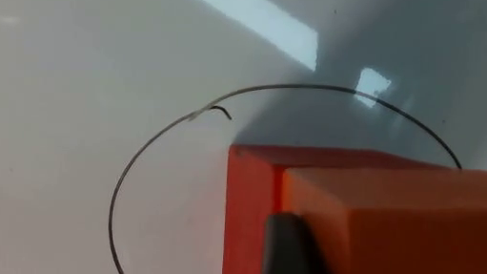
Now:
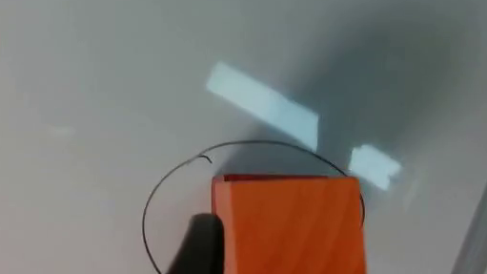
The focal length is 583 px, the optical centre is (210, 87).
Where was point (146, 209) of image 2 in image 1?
[119, 190]
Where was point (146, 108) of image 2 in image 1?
[124, 22]
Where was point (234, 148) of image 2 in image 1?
[265, 95]
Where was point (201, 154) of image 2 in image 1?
[214, 104]
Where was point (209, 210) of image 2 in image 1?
[221, 193]
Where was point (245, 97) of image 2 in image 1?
[290, 13]
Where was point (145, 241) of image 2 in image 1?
[116, 240]
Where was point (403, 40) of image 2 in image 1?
out of view
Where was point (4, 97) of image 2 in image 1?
out of view
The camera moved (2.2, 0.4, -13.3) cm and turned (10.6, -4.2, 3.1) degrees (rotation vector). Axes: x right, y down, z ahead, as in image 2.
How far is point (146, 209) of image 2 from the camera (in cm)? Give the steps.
Same point in image 1: (119, 190)
Lens distortion: small
With the camera's turn undone = (119, 190) rotated by (-10.6, 4.2, -3.1) degrees = (168, 309)
Parallax in y = 309 − 209 = 100 px
Pixels from centre = 309 − 87 = 222 px
Depth = (focal length × move down − pixels from centre × move ahead) / parallax = (583 × 0.4 − 222 × (-13.3)) / 100 = (233.2 − (-2952.6)) / 100 = 3185.8 / 100 = 31.9 cm
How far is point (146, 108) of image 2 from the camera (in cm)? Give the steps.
Same point in image 1: (124, 22)
Lens distortion: small
With the camera's turn undone = (124, 22) rotated by (-10.6, 4.2, -3.1) degrees = (167, 134)
Parallax in y = 134 − 108 = 26 px
Pixels from centre = 134 − 87 = 47 px
Depth = (focal length × move down − pixels from centre × move ahead) / parallax = (583 × 0.4 − 47 × (-13.3)) / 26 = (233.2 − (-625.1)) / 26 = 858.3 / 26 = 33.0 cm
